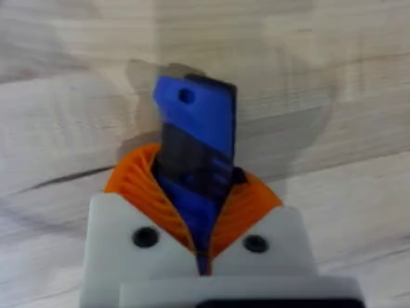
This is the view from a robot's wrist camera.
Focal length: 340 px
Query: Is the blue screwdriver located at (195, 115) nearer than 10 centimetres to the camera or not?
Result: No
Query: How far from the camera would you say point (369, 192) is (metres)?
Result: 0.257 metres, roughly.
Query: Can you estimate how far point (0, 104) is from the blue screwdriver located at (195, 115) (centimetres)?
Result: Around 10.3 centimetres.
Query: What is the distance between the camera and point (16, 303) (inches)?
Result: Around 8.6 inches.
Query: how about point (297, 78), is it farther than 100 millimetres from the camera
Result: Yes
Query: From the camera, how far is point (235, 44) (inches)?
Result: Roughly 7.7 inches.
